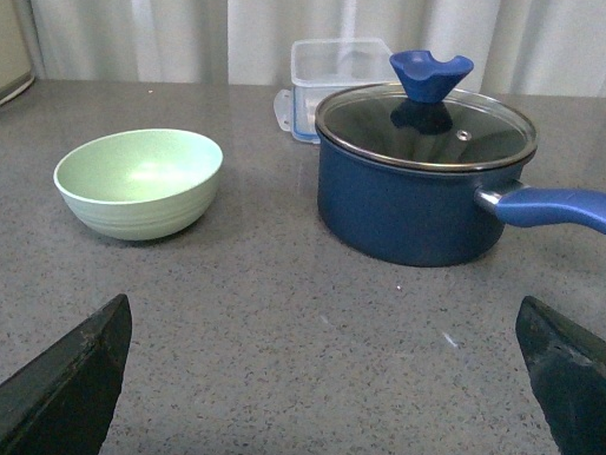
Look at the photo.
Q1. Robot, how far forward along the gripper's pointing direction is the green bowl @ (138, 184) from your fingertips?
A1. Approximately 30.2 cm.

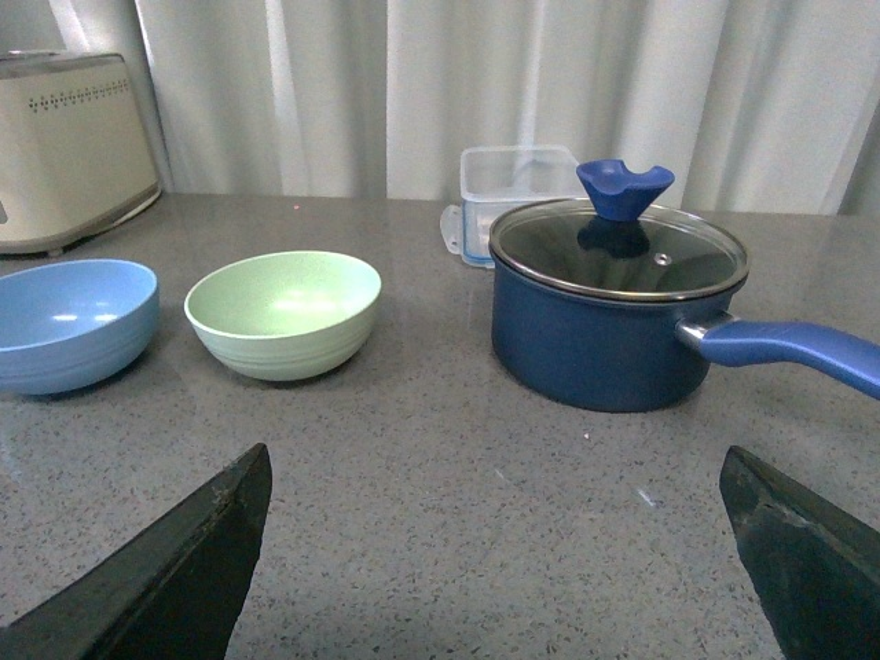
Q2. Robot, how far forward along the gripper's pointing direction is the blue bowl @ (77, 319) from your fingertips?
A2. Approximately 29.7 cm.

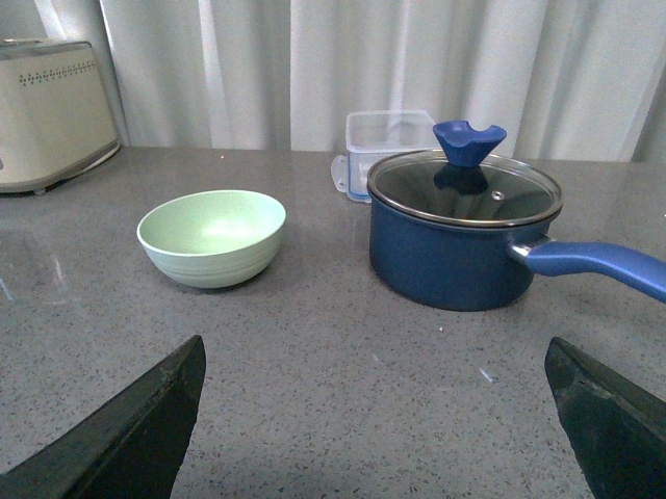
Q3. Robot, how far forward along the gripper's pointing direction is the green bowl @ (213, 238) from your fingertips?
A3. Approximately 30.3 cm.

